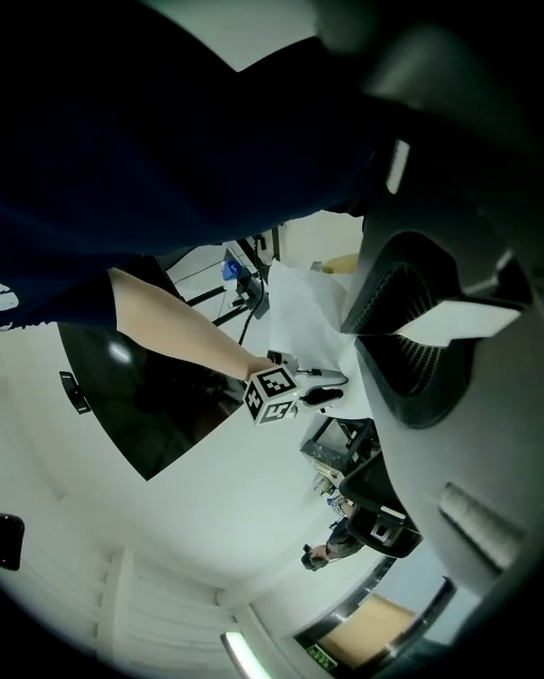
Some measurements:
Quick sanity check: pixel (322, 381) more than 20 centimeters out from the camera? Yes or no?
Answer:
yes
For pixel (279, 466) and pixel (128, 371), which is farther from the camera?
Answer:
pixel (279, 466)
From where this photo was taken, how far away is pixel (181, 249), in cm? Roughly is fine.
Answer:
109
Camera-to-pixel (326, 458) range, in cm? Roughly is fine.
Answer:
111
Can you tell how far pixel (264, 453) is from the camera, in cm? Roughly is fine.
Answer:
123
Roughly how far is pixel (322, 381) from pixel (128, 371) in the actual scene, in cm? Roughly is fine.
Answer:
85
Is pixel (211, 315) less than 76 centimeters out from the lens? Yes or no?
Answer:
no
